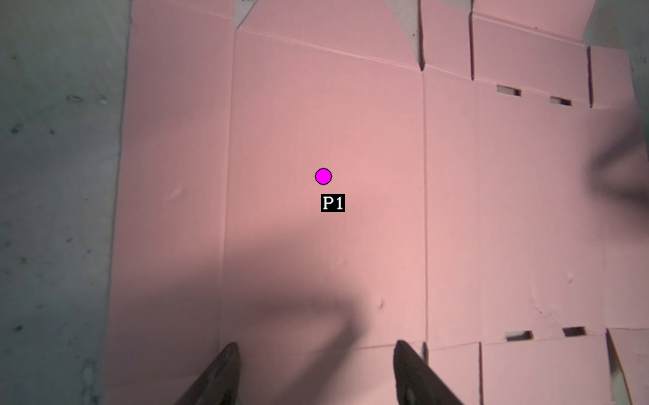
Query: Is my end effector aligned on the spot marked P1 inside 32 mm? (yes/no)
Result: No
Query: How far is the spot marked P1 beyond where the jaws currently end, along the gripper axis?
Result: 50 mm
